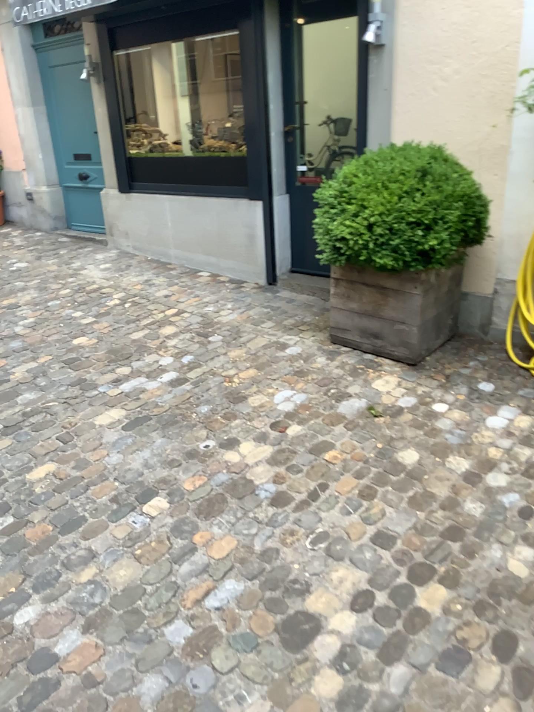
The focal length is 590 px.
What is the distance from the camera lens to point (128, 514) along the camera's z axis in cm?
221

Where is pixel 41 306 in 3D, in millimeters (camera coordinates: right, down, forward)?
(-1646, -310, 4320)

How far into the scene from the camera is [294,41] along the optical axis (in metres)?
4.32

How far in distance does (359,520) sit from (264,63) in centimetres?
337

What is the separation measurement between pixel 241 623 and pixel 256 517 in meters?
0.47

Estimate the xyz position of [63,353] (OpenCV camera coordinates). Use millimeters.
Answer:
(-1222, 31, 3561)

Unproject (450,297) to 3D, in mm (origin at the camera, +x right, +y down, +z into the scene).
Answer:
(1102, -302, 3510)

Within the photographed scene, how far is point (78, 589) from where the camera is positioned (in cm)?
189

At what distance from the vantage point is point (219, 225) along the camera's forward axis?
189 inches

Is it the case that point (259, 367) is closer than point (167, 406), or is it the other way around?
point (167, 406)

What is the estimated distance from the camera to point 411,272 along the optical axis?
3.11 m

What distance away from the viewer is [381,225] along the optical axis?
117 inches

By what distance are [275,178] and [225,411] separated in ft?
7.34

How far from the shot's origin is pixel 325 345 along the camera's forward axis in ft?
11.7

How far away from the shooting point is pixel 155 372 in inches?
130

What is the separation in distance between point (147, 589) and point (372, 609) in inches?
28.1

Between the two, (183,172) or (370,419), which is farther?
(183,172)

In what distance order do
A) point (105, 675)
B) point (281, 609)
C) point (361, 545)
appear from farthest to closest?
point (361, 545)
point (281, 609)
point (105, 675)

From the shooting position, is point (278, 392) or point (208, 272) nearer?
point (278, 392)

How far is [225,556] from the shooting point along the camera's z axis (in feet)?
6.61

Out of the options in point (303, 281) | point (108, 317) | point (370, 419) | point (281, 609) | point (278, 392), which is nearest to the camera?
point (281, 609)

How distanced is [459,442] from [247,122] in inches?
114

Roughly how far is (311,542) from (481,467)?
849mm
